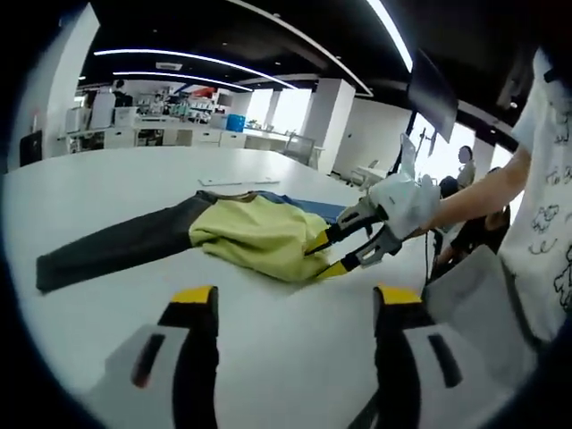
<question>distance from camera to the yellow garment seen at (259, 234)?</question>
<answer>Looks like 11.2 in.</answer>
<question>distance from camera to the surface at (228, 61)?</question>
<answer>Looks like 154.0 in.</answer>
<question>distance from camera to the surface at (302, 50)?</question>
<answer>Looks like 116.1 in.</answer>
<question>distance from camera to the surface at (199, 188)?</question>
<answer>Looks like 18.5 in.</answer>
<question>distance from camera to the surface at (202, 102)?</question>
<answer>Looks like 194.2 in.</answer>
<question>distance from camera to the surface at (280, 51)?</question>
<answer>Looks like 127.5 in.</answer>
